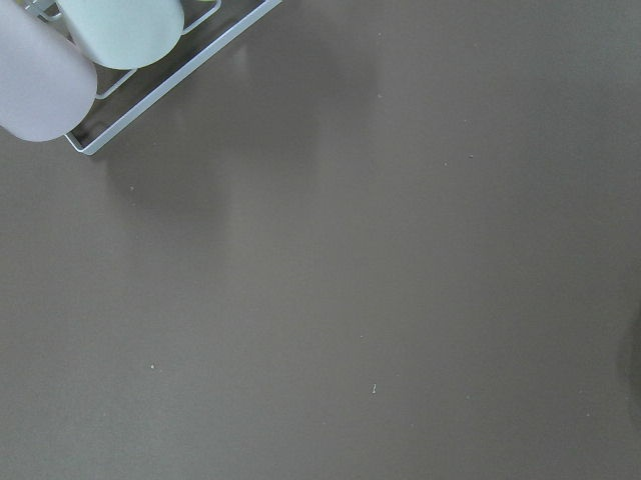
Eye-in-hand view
Prompt: From the viewpoint of this shot, is pixel 529,273 under 40 inches away?
Response: yes

Prompt: In this picture, how far from the camera is pixel 300,457? Tell me briefly.
Response: Around 15.2 inches.

Prompt: what depth is pixel 355,266 at
Tell me briefly.
Response: Depth: 15.2 inches.

Prompt: Tell me the distance between pixel 152,337 and pixel 206,308. Tell me briefly.
Response: ~2.1 inches

Prompt: Is pixel 606,75 in excess of 30 inches from the lens?
Response: no

Prompt: how far apart pixel 300,457 and pixel 47,52
Tell me briefly.
Response: Roughly 13.6 inches.

Prompt: Pixel 206,308 or pixel 47,52, farther from camera? Answer in a sentence.
Response: It would be pixel 206,308.

Prompt: Camera distance of pixel 152,337? Answer in a sentence.
Response: It's about 15.5 inches away.

